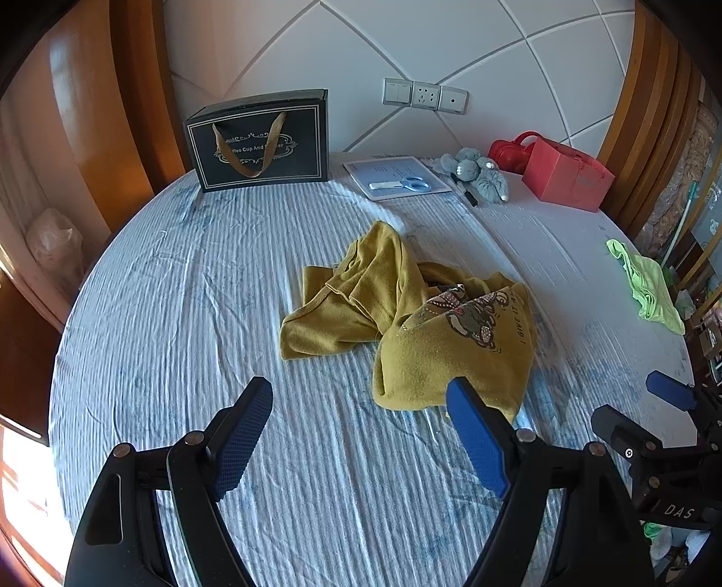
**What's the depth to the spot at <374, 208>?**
47.0cm

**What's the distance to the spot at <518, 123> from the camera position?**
66.6cm

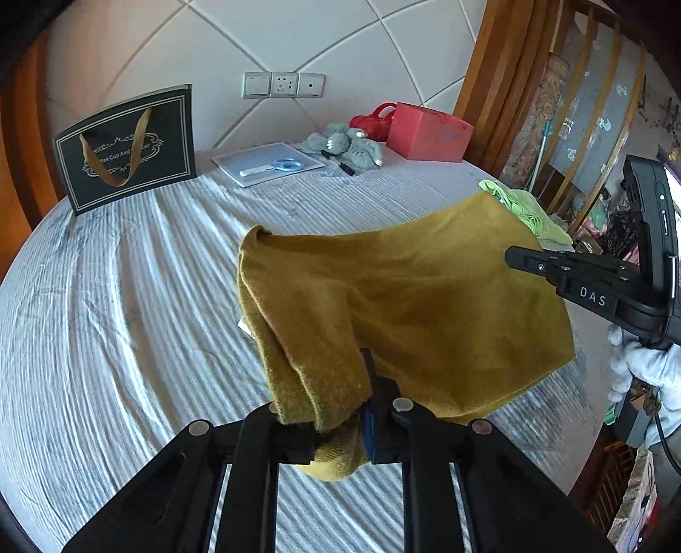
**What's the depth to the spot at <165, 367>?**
20.4cm

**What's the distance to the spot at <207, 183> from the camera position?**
40.6cm

